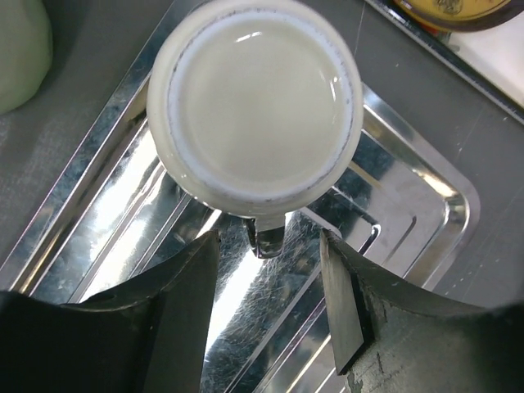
Prompt: Assuming camera axes x right, y down, z forward, what's the position vector of the cream mug with respect to the gripper fingertips, in mm?
Response: (-5, -55, -34)

